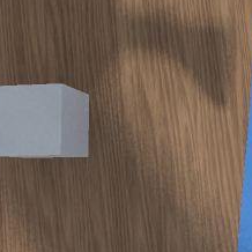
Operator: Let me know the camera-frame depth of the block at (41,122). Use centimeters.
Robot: Around 28.6 cm.
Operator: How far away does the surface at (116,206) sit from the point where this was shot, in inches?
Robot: Approximately 12.2 in.
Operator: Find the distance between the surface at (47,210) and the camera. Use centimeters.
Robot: I'd estimate 32.5 cm.
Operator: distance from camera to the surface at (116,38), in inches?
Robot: Its depth is about 12.7 in.
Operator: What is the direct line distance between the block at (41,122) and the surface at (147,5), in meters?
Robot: It comes to 0.107 m.
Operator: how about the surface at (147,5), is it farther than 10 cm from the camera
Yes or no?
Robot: Yes
